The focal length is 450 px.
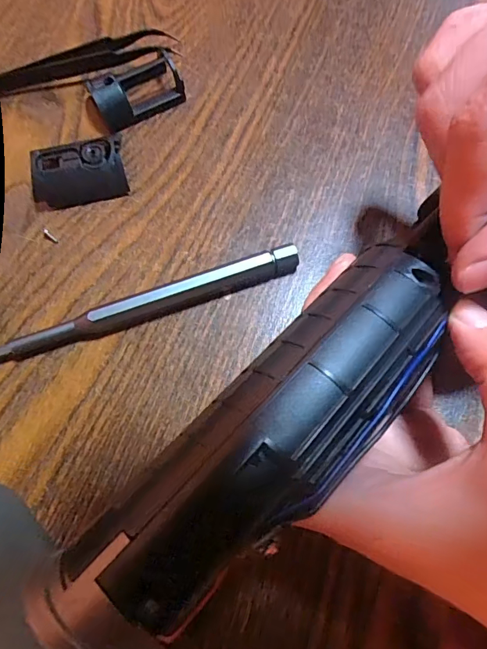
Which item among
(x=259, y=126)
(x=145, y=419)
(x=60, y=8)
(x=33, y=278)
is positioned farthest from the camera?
(x=60, y=8)

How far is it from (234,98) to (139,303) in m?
0.124

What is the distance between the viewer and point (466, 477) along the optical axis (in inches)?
4.57

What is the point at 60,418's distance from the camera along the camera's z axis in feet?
0.593

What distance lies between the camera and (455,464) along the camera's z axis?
0.120 m

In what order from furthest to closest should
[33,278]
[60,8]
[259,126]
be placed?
[60,8] → [259,126] → [33,278]

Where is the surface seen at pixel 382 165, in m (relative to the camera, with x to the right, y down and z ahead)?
(0.066, -0.076, 0.215)

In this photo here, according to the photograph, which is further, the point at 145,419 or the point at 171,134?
the point at 171,134

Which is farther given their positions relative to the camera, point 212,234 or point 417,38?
point 417,38

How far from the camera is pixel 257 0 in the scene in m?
0.257

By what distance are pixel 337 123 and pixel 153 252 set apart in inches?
4.45

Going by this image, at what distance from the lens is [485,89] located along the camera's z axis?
10.2 cm

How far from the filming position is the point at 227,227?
0.208 metres

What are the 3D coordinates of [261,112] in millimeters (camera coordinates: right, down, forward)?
(9, -108, 230)

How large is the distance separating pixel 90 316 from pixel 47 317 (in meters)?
0.025

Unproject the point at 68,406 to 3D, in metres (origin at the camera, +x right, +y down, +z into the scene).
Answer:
(-0.070, 0.033, 0.182)

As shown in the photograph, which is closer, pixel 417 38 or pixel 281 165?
pixel 281 165

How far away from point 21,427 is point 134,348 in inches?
2.11

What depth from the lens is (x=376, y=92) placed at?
231mm

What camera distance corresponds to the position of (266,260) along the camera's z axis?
0.629ft

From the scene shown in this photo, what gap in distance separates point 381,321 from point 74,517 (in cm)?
13.2

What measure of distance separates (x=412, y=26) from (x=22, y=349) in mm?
260

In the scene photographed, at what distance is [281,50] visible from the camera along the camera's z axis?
24.3 centimetres
